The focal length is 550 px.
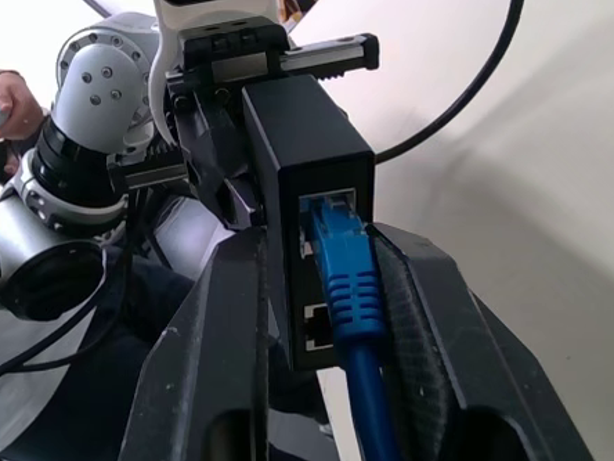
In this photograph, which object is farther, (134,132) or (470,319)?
(134,132)

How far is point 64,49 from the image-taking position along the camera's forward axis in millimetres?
269

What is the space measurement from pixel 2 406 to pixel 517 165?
64.2cm

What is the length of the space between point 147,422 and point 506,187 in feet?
0.726

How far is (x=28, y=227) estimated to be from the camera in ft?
1.001

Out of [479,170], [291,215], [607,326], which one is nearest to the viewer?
[291,215]

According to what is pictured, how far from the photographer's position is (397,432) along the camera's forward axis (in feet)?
0.239

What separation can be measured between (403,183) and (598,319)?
13.3 centimetres

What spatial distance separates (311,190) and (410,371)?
49 millimetres

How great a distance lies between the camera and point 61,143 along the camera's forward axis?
285 millimetres

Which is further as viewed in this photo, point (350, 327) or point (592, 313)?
point (592, 313)

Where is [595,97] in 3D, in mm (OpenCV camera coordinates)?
(124, -58, 241)

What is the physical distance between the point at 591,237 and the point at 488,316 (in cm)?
15.5

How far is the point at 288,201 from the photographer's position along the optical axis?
11.0 cm

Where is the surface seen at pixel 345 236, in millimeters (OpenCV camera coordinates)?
(6, 1, 92)

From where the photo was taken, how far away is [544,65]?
0.897 ft

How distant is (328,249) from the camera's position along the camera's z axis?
91 mm

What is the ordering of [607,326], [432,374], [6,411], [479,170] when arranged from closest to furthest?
[432,374] → [607,326] → [479,170] → [6,411]

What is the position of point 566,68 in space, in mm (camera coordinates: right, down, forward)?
(122, -77, 262)

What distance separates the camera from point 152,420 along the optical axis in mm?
60

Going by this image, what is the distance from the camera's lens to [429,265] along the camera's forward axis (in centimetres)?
7.8

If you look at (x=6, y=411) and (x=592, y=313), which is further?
(x=6, y=411)

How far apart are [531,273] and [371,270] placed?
0.152 metres
